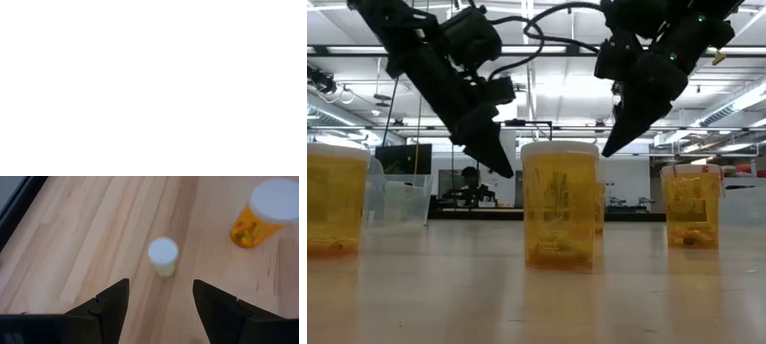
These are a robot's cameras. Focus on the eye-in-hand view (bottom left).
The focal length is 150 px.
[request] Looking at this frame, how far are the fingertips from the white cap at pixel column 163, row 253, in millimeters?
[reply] 39
